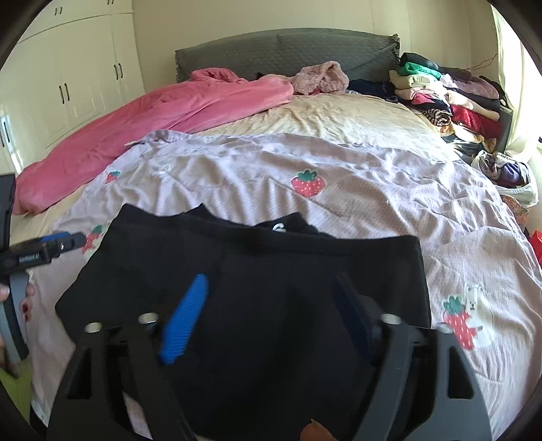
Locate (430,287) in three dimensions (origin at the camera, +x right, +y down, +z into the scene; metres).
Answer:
(0.179, 0.072, 0.171)

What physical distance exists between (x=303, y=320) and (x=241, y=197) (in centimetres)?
21.1

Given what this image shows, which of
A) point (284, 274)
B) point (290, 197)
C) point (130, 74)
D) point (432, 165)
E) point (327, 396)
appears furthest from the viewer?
point (130, 74)

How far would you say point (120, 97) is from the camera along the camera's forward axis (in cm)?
168.4

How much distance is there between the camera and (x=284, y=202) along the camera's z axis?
30.2 cm

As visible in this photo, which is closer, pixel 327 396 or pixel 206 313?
pixel 327 396

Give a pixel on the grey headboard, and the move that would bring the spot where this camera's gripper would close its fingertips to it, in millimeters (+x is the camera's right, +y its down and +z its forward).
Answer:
(288, 51), offset (164, -1525, 1217)

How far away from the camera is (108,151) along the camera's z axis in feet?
1.945

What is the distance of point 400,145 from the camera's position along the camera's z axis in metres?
0.502

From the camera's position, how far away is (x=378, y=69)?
120.4 centimetres

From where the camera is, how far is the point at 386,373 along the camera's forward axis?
0.042 m

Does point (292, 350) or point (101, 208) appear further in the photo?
point (101, 208)

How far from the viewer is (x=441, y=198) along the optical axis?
27.3cm

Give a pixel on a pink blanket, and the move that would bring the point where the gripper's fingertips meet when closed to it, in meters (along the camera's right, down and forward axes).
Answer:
(152, 115), offset (-0.461, -0.458, 0.518)

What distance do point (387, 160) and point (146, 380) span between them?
47.2 centimetres

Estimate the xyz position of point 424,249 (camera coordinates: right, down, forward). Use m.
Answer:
(0.193, 0.033, 0.204)

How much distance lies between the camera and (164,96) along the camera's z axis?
30.51 inches

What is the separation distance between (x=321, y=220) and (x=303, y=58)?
5.866 ft

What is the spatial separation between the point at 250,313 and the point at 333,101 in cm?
116.0
